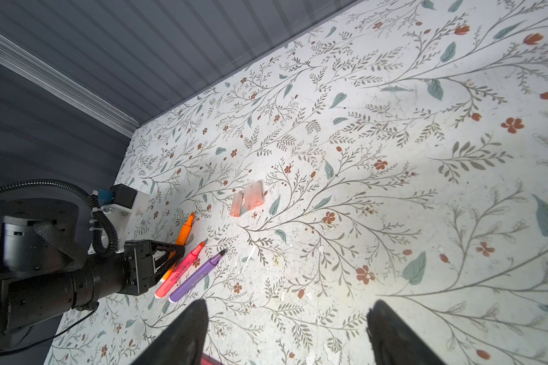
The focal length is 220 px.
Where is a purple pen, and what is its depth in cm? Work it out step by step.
Location: (208, 265)
Endpoints: (170, 301), (224, 250)
Span in the image = sqrt((224 - 170)^2 + (301 - 250)^2) = 74 px
True span ≈ 12.2 cm
Distance = focal length * true span / span in the image = 220 * 12.2 / 74 = 36.3 cm
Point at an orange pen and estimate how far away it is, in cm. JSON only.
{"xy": [187, 227], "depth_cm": 40.5}
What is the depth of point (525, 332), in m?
0.167
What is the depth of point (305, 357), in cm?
23.6
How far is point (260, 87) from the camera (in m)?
0.470
